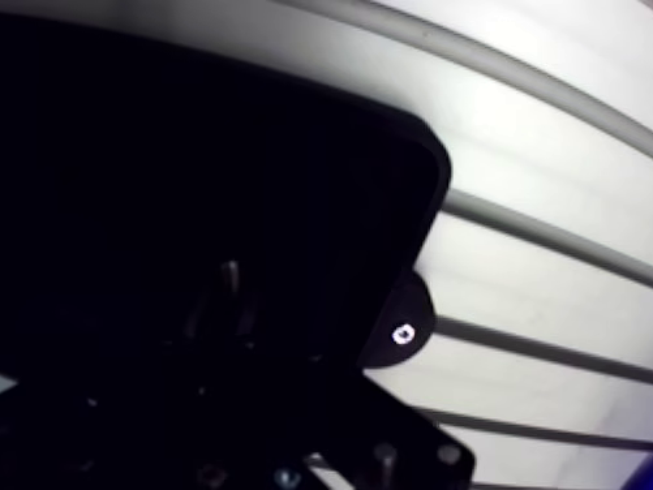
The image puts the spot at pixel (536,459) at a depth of 23.9 centimetres.
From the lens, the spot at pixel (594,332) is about 19.6 centimetres away.
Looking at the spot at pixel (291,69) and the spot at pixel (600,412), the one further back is the spot at pixel (600,412).
